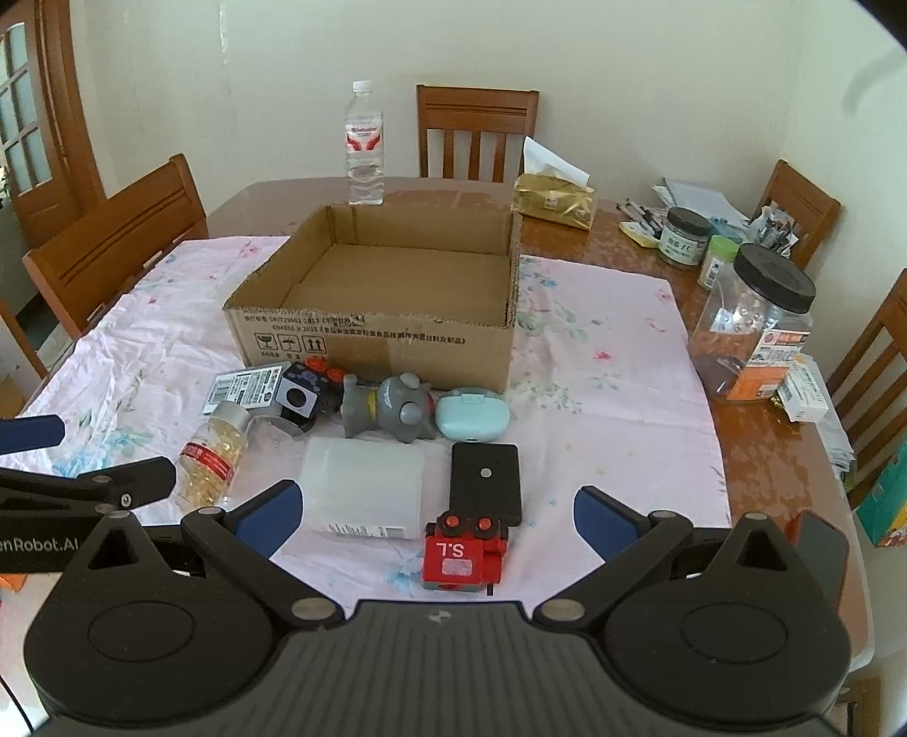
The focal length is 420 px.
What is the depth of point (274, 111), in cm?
120.8
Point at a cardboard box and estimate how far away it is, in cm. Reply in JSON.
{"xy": [385, 290], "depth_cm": 45.7}
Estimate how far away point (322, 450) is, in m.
0.279
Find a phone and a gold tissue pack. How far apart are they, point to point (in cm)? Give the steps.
Phone: at (483, 469), depth ≈ 30.6 cm
Gold tissue pack: at (549, 198), depth ≈ 59.7 cm
Offset across the image ≈ 38.4 cm
Depth offset = 59.7 − 30.6 = 29.1 cm
Straight-line distance = √(offset across the image² + depth offset²) = √(38.4² + 29.1²) = 48.2 cm
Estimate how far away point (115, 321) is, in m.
0.451
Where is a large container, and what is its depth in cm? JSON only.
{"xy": [754, 326], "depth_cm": 29.8}
